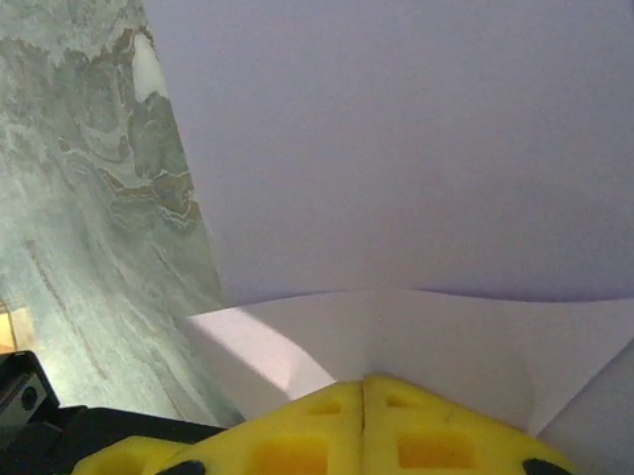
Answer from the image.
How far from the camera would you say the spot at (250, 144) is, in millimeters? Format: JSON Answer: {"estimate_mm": 104}
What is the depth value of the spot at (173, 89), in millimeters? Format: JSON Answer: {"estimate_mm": 123}
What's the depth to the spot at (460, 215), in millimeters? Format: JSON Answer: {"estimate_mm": 70}
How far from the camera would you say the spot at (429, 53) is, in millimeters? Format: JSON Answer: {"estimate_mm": 66}
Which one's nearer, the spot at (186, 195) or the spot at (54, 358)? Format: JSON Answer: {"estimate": "spot at (186, 195)"}
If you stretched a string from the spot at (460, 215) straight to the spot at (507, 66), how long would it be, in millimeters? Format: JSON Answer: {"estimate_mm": 21}
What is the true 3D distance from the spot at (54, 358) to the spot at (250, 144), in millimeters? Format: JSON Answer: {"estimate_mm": 296}
